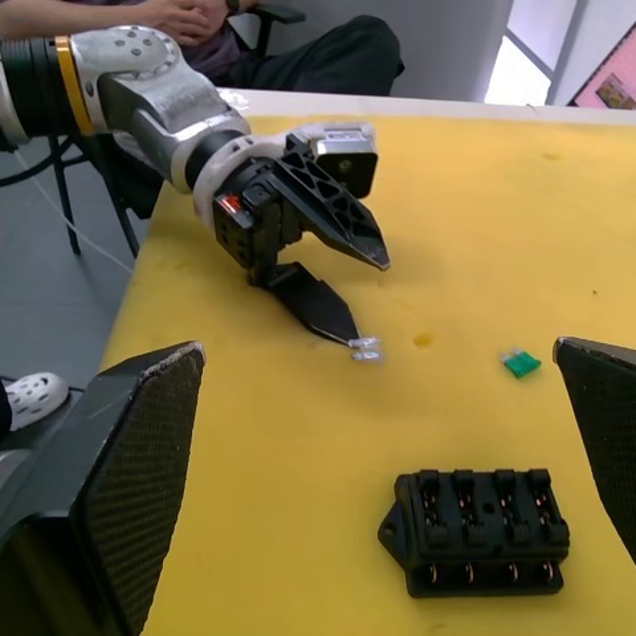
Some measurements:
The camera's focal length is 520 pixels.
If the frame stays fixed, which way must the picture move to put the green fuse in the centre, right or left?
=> Left
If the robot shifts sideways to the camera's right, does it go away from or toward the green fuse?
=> Toward
